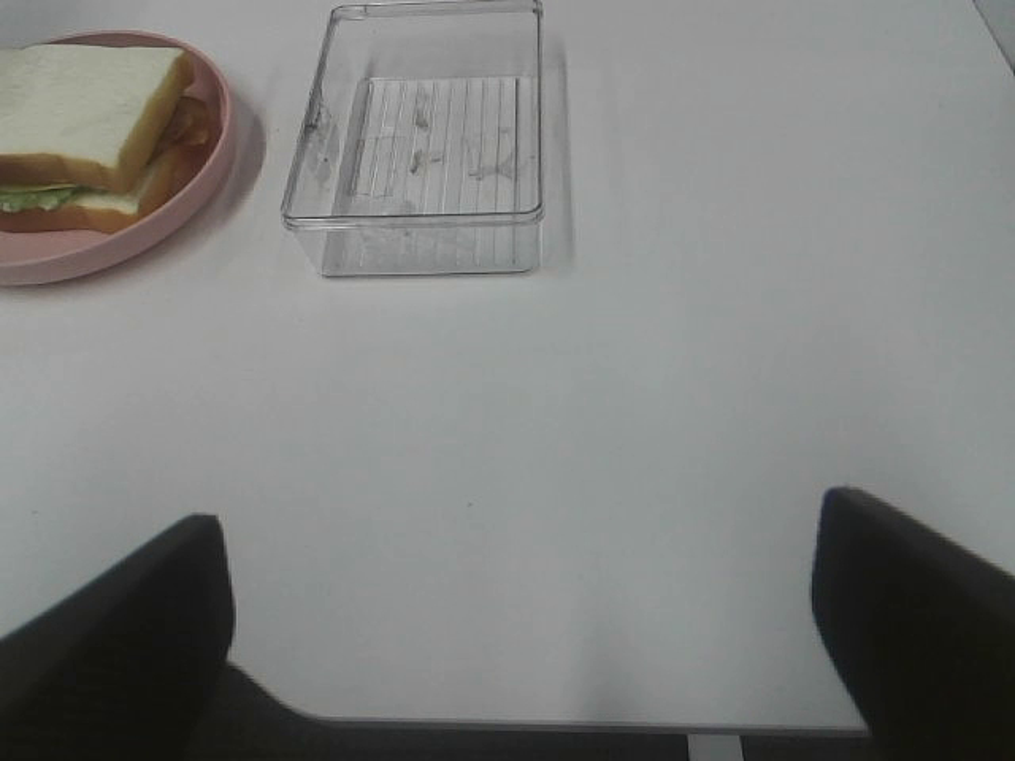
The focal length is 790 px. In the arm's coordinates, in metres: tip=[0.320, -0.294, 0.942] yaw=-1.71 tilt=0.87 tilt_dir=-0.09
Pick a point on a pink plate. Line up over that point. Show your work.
Pink plate: pixel (34, 257)
Spot straight below the gripper: (524, 698)
Gap right in the image ≈ -0.270 m
Gap up in the image ≈ 0.231 m
Image right, in the arm's axes = (cos(yaw), sin(yaw)) = (cos(-1.71), sin(-1.71)) = (-0.139, -0.990)
Image up, in the arm's axes = (-sin(yaw), cos(yaw)) = (0.990, -0.139)
Move = gap right × image right + gap up × image up = -0.270 × (-0.139, -0.990) + 0.231 × (0.990, -0.139) = (0.266, 0.235) m
Target = tip + move = (0.320, -0.294) + (0.266, 0.235) = (0.586, -0.059) m
Length of the move = √(0.266² + 0.235²) = 0.355 m
Lined up already (within 0.02 m)? 0.355 ≥ 0.02, so no
